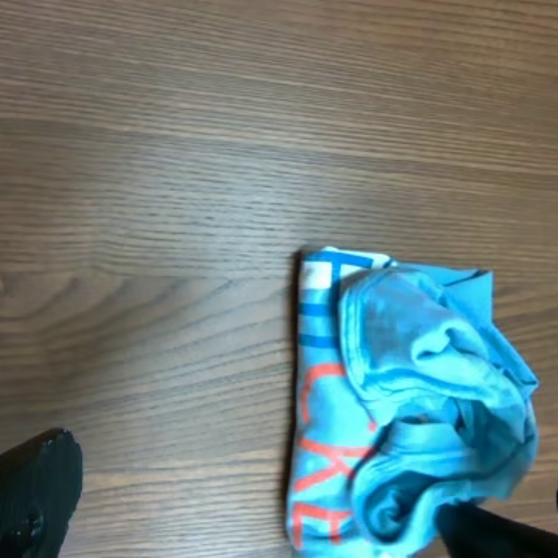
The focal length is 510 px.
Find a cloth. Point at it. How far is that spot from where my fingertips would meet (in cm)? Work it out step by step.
Where the fingertips would meet: at (319, 459), depth ≈ 9.5 cm
Cloth: at (417, 440), depth ≈ 33.8 cm
Ahead = object depth - fingertip depth = 33.8 - 9.5 = 24.3 cm
Right of the fingertips ≈ 6.4 cm
Down from the fingertips ≈ 7.4 cm
Total distance = √(ahead² + right² + down²) = √(24.3² + 6.4² + 7.4²) = 26.2 cm
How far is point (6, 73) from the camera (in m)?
0.281
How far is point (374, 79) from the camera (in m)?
0.363
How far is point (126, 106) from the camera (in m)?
0.305
